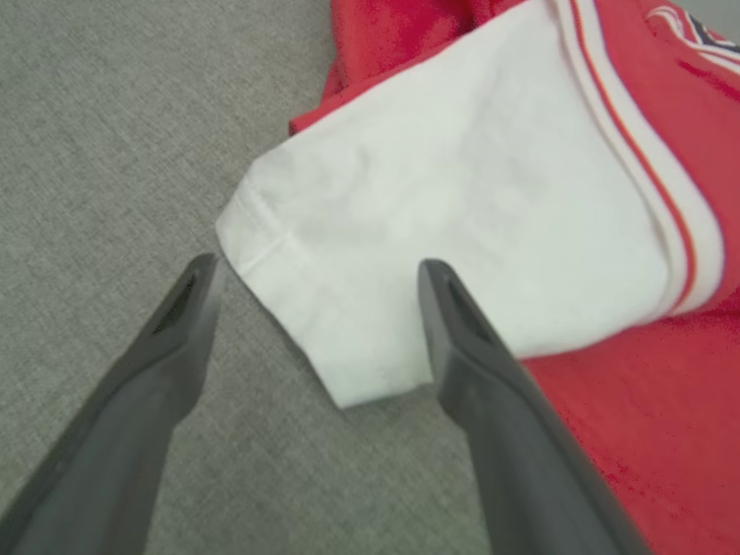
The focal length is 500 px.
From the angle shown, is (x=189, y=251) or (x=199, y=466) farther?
(x=189, y=251)

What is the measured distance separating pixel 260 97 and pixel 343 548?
13.7 cm

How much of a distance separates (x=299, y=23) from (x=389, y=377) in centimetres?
14.5

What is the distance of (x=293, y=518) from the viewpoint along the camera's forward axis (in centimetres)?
11.5

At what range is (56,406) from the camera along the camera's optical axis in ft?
0.38

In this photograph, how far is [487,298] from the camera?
117mm

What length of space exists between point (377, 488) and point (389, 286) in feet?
0.16

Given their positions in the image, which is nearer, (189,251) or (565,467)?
(565,467)

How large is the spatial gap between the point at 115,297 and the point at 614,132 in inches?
5.45

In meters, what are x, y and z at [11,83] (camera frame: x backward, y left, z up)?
(-0.154, 0.122, 0.066)

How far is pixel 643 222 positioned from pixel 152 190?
0.13 meters

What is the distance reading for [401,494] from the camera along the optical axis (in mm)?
121

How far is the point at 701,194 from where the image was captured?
0.419 ft

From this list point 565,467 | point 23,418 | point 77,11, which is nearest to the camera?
point 565,467

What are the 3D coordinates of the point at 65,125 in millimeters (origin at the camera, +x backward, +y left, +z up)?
(-150, 99, 49)

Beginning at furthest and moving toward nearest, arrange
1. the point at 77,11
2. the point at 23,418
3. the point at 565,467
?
the point at 77,11 → the point at 23,418 → the point at 565,467

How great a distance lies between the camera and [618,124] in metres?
0.13

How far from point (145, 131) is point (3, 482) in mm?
106

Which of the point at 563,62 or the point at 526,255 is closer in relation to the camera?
the point at 526,255

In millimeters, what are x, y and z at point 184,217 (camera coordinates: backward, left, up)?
(-142, 55, 18)

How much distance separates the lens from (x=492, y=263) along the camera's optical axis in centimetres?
11.9

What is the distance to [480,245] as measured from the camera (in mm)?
121

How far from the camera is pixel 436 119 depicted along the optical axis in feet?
0.44
